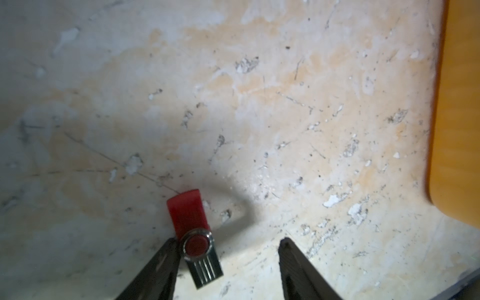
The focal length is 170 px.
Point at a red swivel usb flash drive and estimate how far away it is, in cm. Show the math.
Location: (192, 228)
Edges: (181, 193), (207, 283)
Size in pixels = √((207 - 181)² + (283 - 193)²) = 94 px
Physical size ≈ 5.1 cm
Depth = focal length · physical size / size in pixels = 170 · 5.1 / 94 = 9.2 cm
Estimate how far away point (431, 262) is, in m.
0.193
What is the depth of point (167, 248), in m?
0.084
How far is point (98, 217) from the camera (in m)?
0.083
